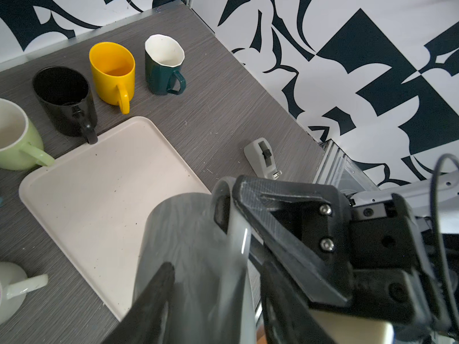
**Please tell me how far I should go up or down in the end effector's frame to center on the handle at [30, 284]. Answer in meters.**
down: 0.165 meters

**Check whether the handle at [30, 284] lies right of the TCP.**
nope

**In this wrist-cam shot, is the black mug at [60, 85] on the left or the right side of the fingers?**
left

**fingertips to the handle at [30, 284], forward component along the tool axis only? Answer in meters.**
around 0.106 meters

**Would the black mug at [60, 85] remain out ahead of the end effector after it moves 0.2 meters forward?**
yep

